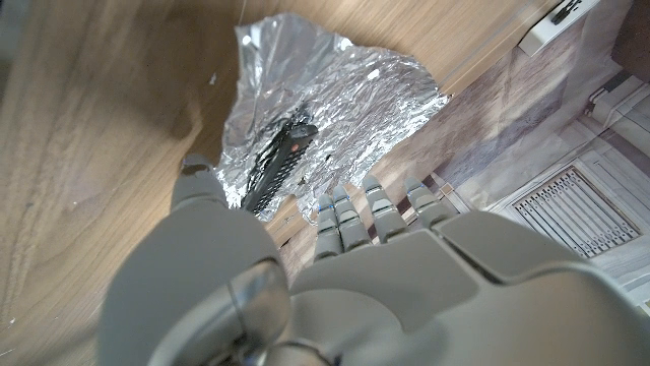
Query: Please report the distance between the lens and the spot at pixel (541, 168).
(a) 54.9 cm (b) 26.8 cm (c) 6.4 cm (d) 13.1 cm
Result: (a)
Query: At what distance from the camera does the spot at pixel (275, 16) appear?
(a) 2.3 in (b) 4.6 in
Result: (b)
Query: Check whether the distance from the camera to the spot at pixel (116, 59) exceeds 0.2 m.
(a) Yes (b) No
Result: (b)
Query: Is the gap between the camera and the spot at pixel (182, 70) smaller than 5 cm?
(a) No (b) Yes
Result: (a)
